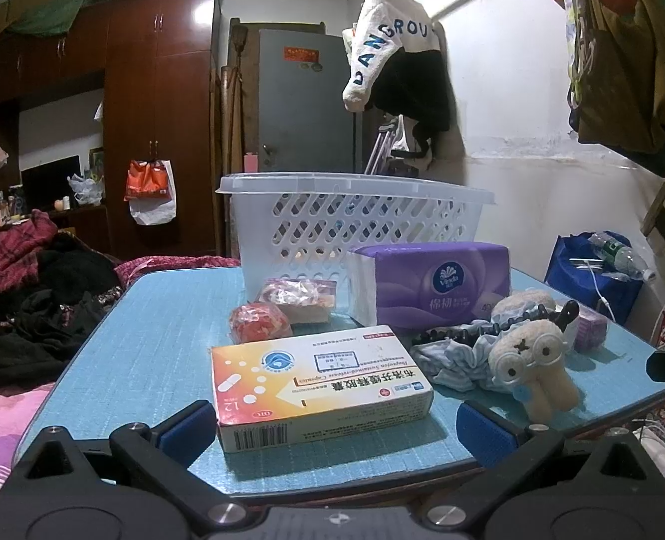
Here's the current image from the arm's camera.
The actual distance between the basket at pixel 356,220 and the medicine box at pixel 321,389 is close to 18.8 centimetres.
The nearer to the camera, of the basket at pixel 356,220 and the medicine box at pixel 321,389, is the medicine box.
Taking depth into account, the point at 190,137 and the point at 432,313 are 233.7 centimetres apart.
The distance between the lens and the point at 432,204 is 34.9 centimetres.
